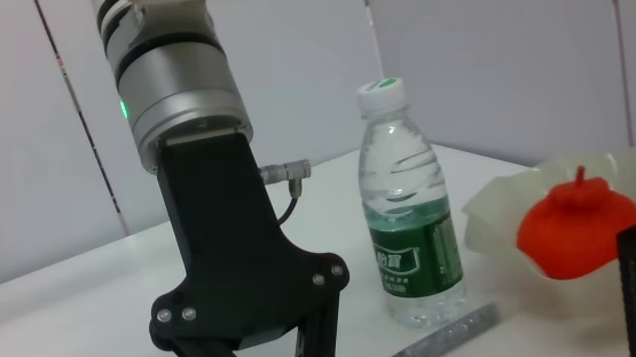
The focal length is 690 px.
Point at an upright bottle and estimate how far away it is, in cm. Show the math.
Pixel: (406, 222)
Edges: (365, 213), (447, 197)
Span in the image = √((447 − 365)² + (213 − 197)²) = 84 px
Real span ≈ 5.7 cm
Depth = focal length × real span / span in the image = 690 × 5.7 / 84 = 46.8 cm
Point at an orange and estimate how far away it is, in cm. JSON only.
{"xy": [579, 222], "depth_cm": 47.7}
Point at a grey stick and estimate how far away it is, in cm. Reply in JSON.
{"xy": [429, 347], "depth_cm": 46.0}
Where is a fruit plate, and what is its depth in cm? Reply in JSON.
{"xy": [499, 211], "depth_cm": 54.9}
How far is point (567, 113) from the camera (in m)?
0.675
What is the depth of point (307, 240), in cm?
71.4
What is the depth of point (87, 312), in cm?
69.3
